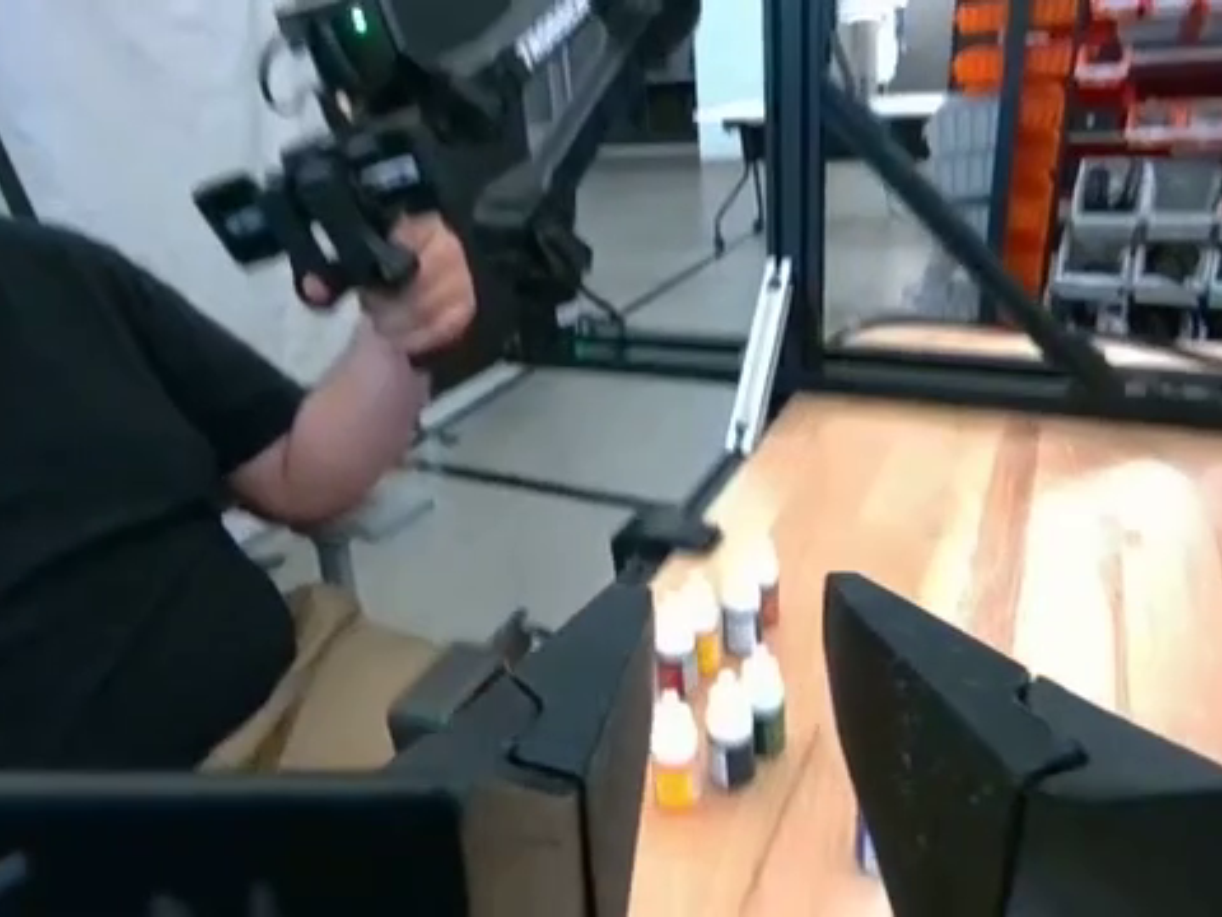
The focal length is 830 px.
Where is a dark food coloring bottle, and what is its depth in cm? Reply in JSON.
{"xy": [734, 765], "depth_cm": 31.8}
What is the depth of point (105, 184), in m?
1.801
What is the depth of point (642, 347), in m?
0.733
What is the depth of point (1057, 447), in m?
0.553
